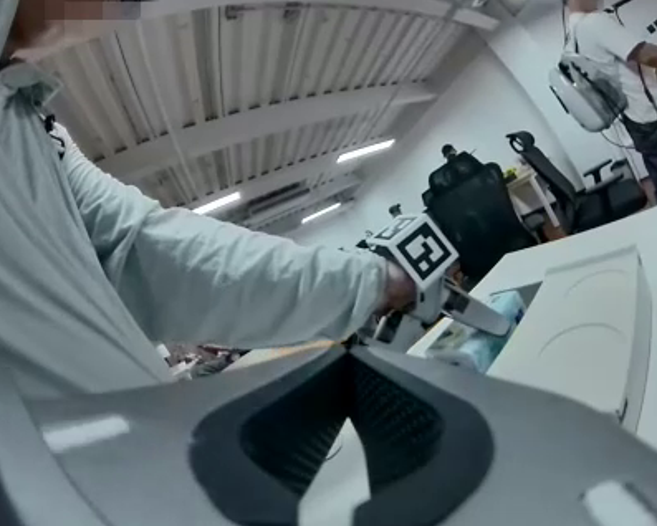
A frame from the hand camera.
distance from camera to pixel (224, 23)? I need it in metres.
1.49

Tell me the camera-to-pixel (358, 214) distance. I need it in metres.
5.25

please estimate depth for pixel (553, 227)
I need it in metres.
2.48

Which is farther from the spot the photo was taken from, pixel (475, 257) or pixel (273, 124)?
pixel (273, 124)

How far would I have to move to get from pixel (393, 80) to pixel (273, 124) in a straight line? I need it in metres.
2.20

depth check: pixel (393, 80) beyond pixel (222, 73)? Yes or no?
yes

